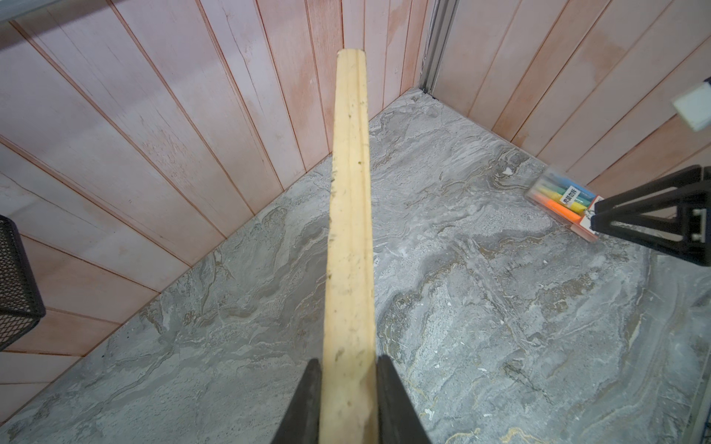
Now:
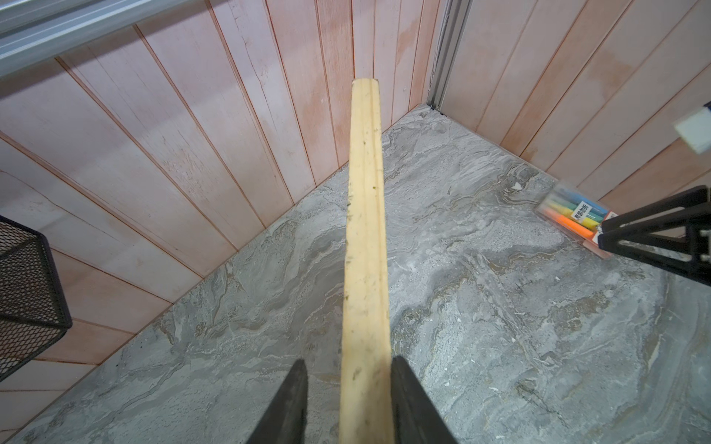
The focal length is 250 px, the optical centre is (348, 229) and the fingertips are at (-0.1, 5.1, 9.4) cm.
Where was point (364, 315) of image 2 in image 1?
[348, 294]
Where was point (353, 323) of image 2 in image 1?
[336, 303]
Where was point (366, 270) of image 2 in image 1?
[350, 248]
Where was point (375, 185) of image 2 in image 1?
[360, 160]
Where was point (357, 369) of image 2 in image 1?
[340, 349]
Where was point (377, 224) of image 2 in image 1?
[362, 200]
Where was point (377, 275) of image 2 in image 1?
[362, 253]
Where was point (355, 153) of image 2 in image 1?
[340, 127]
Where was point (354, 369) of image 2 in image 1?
[336, 349]
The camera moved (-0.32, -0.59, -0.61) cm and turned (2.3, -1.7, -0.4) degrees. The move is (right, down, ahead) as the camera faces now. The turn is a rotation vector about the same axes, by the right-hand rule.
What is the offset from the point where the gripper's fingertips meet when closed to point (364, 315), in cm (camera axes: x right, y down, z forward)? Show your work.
In image 1: (348, 294)
Lens distortion: small, but non-square pixels can throw off triangulation
Depth by eye ~ 9.5 cm
Right of the camera ~ 0.6 cm
Down from the camera ~ 3.1 cm
From the fingertips = (right, down, depth) - fingertips = (0.6, 3.1, 9.5) - (-0.1, 5.1, 9.4) = (0.7, -2.0, 0.1) cm
Between the fingers? maybe
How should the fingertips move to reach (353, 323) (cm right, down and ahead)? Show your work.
In image 1: (336, 303)
Lens distortion: small, but non-square pixels can throw off triangulation
Depth by eye ~ 9.4 cm
Right of the camera ~ 0.2 cm
Down from the camera ~ 3.3 cm
From the fingertips = (right, down, depth) - fingertips = (0.2, 3.3, 9.4) - (-0.1, 5.1, 9.4) = (0.3, -1.8, 0.0) cm
Between the fingers? maybe
